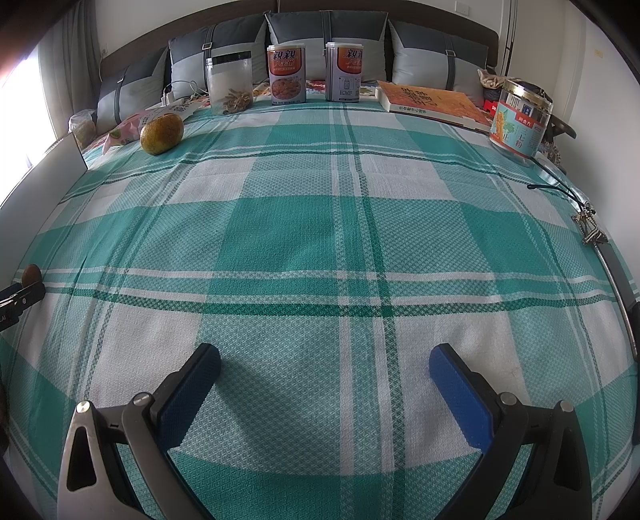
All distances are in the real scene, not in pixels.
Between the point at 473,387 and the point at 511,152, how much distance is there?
38.6cm

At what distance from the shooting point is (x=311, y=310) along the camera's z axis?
124mm

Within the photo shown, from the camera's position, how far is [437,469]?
0.074 m

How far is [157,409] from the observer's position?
0.056 metres

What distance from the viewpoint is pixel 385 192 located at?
184mm

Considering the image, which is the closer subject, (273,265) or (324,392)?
(324,392)

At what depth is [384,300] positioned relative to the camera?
0.416 feet

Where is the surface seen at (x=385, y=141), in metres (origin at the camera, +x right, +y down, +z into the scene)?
(0.071, -0.156, 0.250)

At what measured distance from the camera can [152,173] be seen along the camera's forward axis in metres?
0.224

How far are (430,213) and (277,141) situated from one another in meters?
0.186

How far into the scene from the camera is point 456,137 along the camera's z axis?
0.281m

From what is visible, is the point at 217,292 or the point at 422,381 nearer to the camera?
the point at 422,381

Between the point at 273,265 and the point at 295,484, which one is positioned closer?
the point at 295,484

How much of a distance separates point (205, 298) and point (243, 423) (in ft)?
0.234

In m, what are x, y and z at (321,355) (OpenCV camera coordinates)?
(-0.001, 0.037, 0.109)

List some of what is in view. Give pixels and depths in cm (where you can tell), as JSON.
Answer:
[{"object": "yellow-green fruit", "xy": [162, 133], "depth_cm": 23.6}, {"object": "labelled jar", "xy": [520, 122]}, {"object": "book", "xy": [432, 102], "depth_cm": 33.2}, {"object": "orange fruit", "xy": [31, 274]}, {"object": "clear jar", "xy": [229, 82]}, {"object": "cord", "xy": [557, 188]}]

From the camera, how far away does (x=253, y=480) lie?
0.073 meters

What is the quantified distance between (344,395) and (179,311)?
0.099 meters
